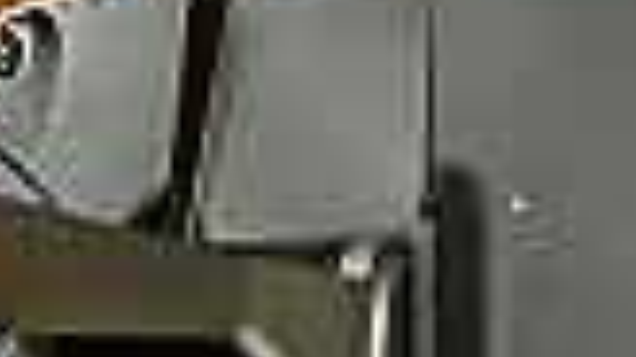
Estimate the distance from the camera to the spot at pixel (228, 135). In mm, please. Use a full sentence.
The spot at pixel (228, 135) lies at roughly 533 mm from the camera.
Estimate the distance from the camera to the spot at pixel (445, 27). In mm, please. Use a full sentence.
The spot at pixel (445, 27) lies at roughly 455 mm from the camera.
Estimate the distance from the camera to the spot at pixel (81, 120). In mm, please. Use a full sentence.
The spot at pixel (81, 120) lies at roughly 550 mm from the camera.
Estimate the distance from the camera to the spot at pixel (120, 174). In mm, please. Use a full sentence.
The spot at pixel (120, 174) lies at roughly 518 mm from the camera.
